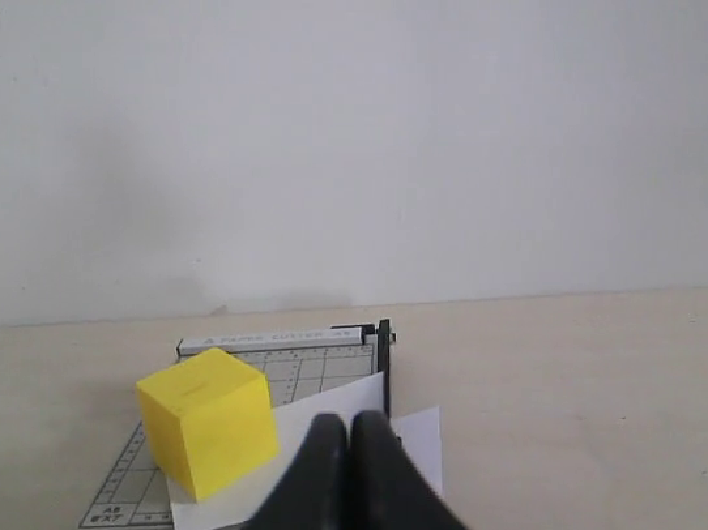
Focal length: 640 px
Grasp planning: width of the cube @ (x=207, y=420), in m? That'd be about 0.085 m.
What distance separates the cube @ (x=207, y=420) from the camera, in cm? That's 37.8 cm.
